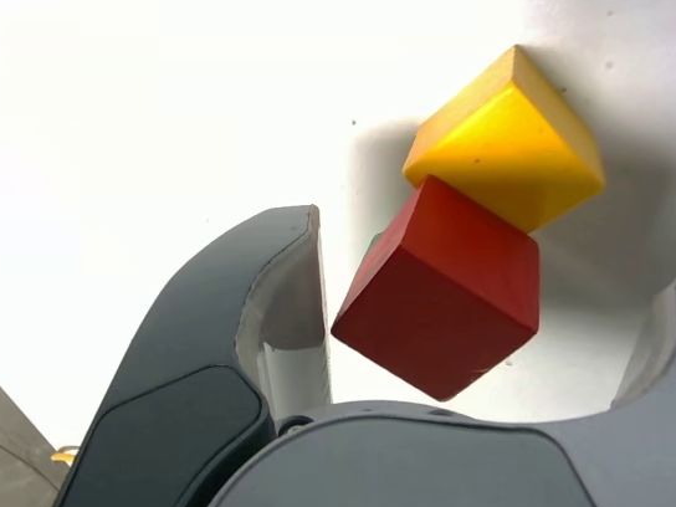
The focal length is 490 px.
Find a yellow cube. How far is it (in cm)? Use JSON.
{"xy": [507, 142], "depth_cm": 13.2}
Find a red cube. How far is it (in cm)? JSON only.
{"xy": [440, 303], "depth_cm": 12.2}
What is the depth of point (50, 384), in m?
0.42
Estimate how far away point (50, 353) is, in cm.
38.2
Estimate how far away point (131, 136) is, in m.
0.23
